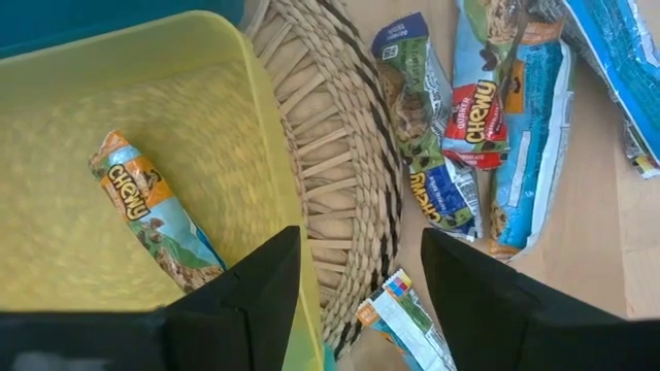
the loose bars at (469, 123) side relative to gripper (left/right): right
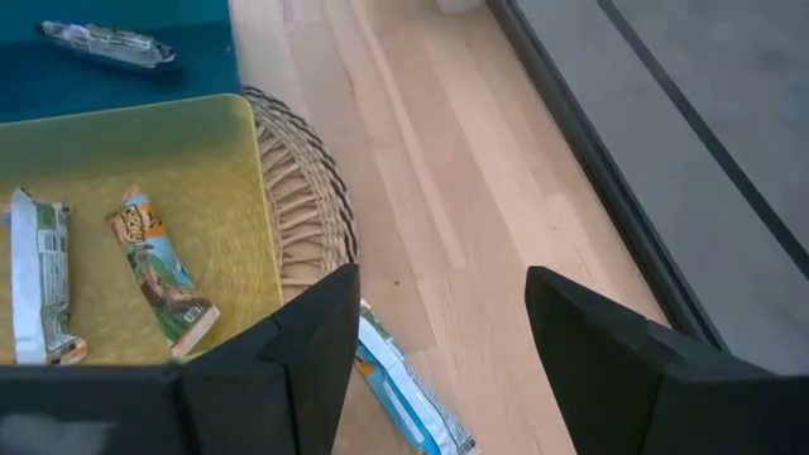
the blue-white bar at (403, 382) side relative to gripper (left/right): left
